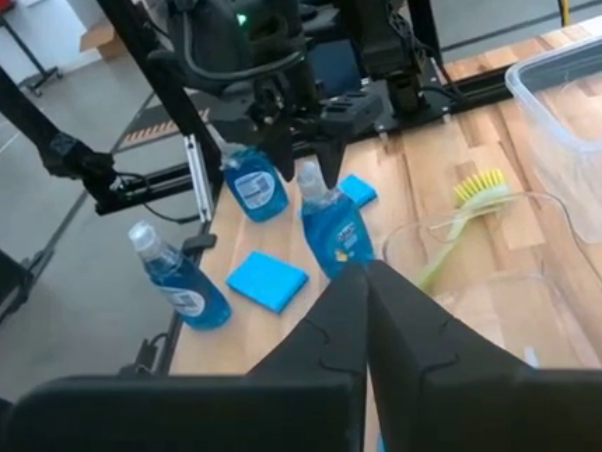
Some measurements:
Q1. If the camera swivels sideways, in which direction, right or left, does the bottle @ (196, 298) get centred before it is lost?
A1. left

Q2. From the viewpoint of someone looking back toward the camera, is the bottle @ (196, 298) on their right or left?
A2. right

